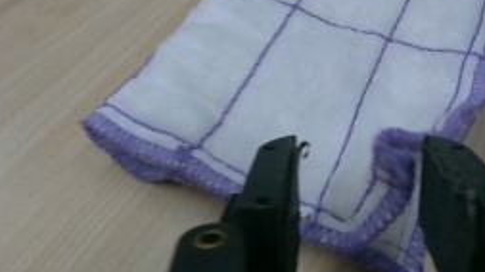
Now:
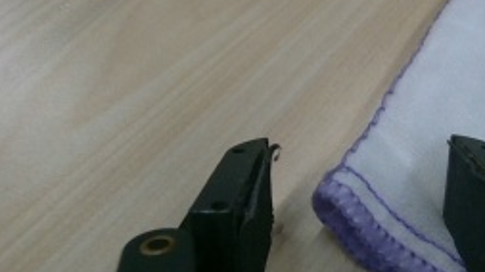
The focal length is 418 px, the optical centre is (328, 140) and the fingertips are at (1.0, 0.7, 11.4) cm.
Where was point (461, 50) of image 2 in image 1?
[206, 22]
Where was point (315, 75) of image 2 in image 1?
[118, 66]
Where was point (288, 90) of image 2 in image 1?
[96, 79]
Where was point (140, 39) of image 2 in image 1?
out of view
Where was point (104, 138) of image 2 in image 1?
out of view
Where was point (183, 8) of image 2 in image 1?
[21, 35]
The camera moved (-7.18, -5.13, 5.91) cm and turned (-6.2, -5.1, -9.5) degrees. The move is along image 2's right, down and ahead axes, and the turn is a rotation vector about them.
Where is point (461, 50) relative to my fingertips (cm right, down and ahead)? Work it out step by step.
Match in image 1: (206, 22)
Lens distortion: small
Without the rotation = (206, 22) rotated by (6.2, 5.1, 9.5) degrees = (266, -42)
Parallax in x = 266 - 461 = -195 px
Pixels from centre = 266 - 328 = -62 px
Depth = (focal length * move right - pixels from centre * move ahead) / parallax = (418 * (-7.18) - (-62) * 5.91) / (-195) = (-3001.24 - (-366.42)) / (-195) = -2634.82 / (-195) = 13.5 cm
Right of the camera = (x - centre x) * depth / focal length = (461 - 328) * 13.5 / 418 = 4.3 cm
Down from the camera = (y - centre y) * depth / focal length = (50 - 140) * 13.5 / 418 = -2.9 cm
From the fingertips = (right, down, depth) - fingertips = (4.3, -2.9, 13.5) - (1.0, 0.7, 11.4) = (3.3, -3.6, 2.1) cm
Between the fingers? no
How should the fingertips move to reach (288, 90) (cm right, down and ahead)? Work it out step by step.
Match in image 1: (96, 79)
Lens distortion: small
Without the rotation = (96, 79) rotated by (6.2, 5.1, 9.5) degrees = (154, 2)
Parallax in x = 154 - 288 = -134 px
Pixels from centre = 154 - 328 = -174 px
Depth = (focal length * move right - pixels from centre * move ahead) / parallax = (418 * (-7.18) - (-174) * 5.91) / (-134) = (-3001.24 - (-1028.34)) / (-134) = -1972.9 / (-134) = 14.7 cm
Right of the camera = (x - centre x) * depth / focal length = (288 - 328) * 14.7 / 418 = -1.4 cm
Down from the camera = (y - centre y) * depth / focal length = (90 - 140) * 14.7 / 418 = -1.8 cm
From the fingertips = (right, down, depth) - fingertips = (-1.4, -1.8, 14.7) - (1.0, 0.7, 11.4) = (-2.4, -2.5, 3.3) cm
Between the fingers? no
